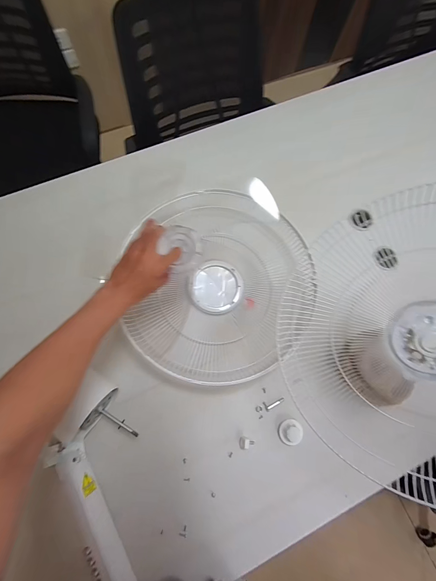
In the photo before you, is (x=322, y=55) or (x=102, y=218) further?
(x=322, y=55)

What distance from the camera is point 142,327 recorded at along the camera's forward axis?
2.009ft

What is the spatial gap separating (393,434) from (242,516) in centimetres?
37.9

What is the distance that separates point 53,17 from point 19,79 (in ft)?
1.308

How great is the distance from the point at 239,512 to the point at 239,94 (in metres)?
1.149

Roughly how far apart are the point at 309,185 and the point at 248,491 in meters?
0.746

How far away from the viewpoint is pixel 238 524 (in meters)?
0.545

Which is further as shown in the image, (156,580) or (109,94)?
(109,94)

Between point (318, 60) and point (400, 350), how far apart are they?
2.016m

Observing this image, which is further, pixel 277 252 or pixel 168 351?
pixel 277 252

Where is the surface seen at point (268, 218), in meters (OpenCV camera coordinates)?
(0.124, -0.178, 0.669)

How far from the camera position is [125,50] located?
0.679 metres

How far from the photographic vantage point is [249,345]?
63.3 centimetres

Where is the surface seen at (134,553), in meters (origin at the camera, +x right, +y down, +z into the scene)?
(-0.158, 0.497, 0.512)

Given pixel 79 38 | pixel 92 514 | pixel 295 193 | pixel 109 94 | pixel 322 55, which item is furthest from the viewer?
pixel 322 55

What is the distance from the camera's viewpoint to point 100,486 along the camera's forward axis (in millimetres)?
532

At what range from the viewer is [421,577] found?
42.77 inches

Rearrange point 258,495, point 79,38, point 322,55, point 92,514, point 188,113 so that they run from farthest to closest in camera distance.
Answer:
point 322,55 > point 79,38 > point 188,113 > point 258,495 > point 92,514

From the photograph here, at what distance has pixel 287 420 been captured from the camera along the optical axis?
59.5cm

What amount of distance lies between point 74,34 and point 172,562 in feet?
5.773

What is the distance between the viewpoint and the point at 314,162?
720 millimetres

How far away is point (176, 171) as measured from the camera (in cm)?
70.0

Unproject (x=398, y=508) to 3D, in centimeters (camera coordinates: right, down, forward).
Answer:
(79.3, 95.6, 118.8)
